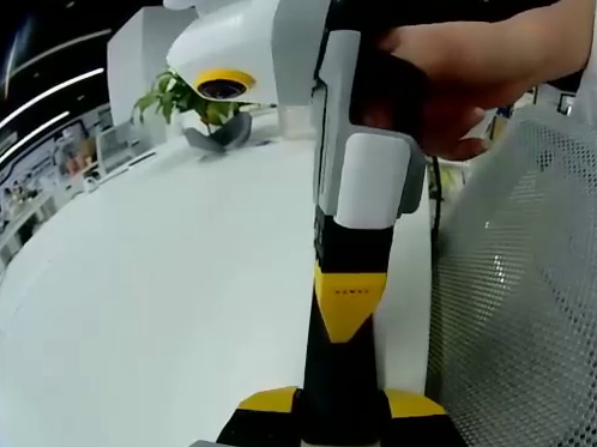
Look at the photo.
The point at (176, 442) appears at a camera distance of 0.090 m.
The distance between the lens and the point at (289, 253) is 0.222 m.
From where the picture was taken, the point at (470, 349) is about 0.107 m away.
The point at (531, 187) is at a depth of 0.109 m.
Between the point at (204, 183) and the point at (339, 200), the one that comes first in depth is the point at (339, 200).
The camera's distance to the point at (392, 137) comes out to 0.069 m.
